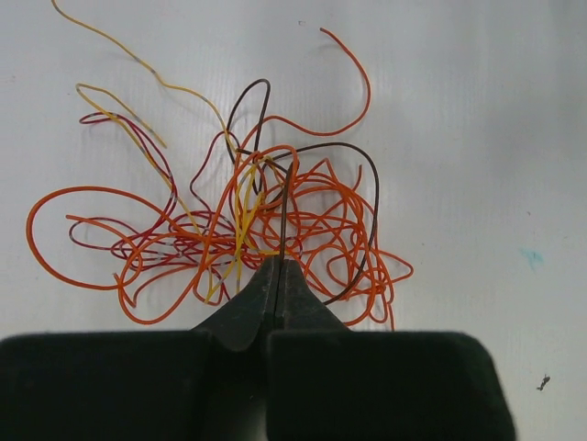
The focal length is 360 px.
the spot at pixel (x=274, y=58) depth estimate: 23.6 cm
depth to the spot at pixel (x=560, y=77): 25.7 cm
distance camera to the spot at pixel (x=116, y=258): 21.8 cm
